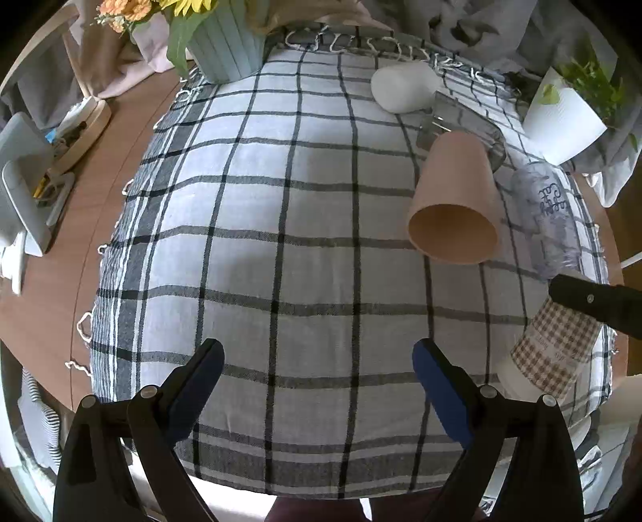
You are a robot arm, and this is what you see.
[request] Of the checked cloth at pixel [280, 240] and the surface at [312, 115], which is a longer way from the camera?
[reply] surface at [312, 115]
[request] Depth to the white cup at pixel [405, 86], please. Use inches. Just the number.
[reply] 7.8
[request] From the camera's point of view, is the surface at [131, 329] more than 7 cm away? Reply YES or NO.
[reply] YES
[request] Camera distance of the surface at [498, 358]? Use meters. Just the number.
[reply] 0.166
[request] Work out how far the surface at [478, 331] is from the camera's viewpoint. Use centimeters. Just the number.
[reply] 17.4
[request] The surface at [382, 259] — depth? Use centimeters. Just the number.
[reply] 19.0
